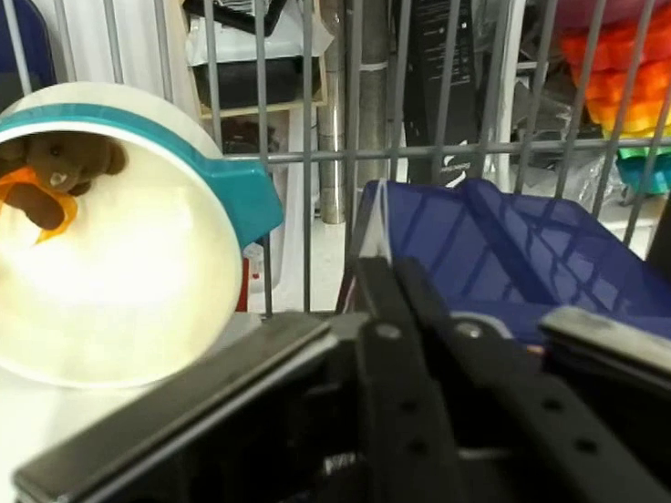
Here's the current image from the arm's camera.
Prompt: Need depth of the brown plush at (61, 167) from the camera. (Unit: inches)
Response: 10.2in

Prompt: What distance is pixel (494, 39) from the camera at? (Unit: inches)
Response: 30.7in

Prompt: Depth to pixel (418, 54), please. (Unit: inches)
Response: 29.7in

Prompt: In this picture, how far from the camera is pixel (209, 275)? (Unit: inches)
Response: 11.3in

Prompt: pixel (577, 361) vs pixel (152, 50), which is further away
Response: Pixel (152, 50)

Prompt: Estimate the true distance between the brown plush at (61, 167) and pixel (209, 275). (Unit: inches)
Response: 3.0in

